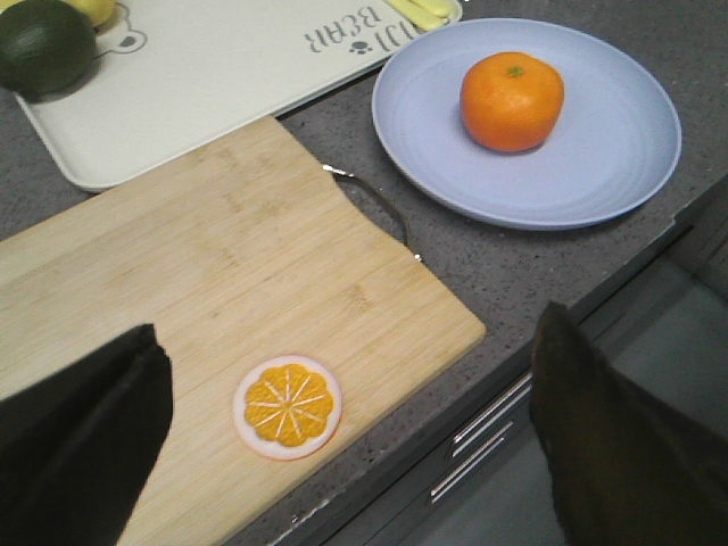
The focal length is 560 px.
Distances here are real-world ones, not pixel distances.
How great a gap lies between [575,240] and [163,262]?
10.83 inches

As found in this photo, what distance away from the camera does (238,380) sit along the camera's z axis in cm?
31.2

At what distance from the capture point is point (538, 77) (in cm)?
39.2

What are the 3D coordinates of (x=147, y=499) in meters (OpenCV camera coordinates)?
(-0.107, 0.124, 0.277)

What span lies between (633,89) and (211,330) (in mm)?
368

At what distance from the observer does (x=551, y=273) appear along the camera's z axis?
37.0 centimetres

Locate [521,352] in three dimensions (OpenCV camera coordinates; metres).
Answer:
(0.097, 0.065, 0.347)

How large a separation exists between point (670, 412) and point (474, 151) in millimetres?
371

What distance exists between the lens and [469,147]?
435 millimetres

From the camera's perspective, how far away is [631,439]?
7.7 cm

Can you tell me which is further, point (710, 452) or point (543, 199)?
point (543, 199)

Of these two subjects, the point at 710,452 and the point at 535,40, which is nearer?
the point at 710,452

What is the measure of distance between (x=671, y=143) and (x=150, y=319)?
37.0 cm

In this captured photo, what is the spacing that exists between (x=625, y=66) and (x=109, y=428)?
476mm

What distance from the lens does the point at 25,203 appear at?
40.4cm

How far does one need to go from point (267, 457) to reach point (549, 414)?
219mm

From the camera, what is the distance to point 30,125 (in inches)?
17.70

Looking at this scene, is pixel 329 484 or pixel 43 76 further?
pixel 43 76

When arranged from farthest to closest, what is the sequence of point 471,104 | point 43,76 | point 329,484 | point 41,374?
point 43,76
point 471,104
point 41,374
point 329,484

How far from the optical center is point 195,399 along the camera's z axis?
0.31 metres

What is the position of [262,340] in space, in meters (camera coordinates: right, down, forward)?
(-0.060, 0.054, 0.326)

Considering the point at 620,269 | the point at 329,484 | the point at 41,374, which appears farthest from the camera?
the point at 620,269

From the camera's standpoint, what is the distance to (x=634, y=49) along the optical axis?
0.51 m
